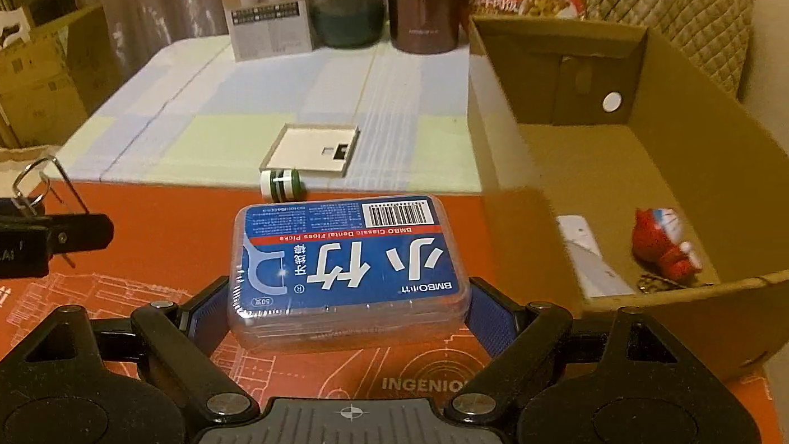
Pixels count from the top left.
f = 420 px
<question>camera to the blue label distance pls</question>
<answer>13.2 cm</answer>
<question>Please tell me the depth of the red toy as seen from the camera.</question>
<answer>25.3 cm</answer>
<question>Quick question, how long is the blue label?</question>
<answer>6.6 cm</answer>
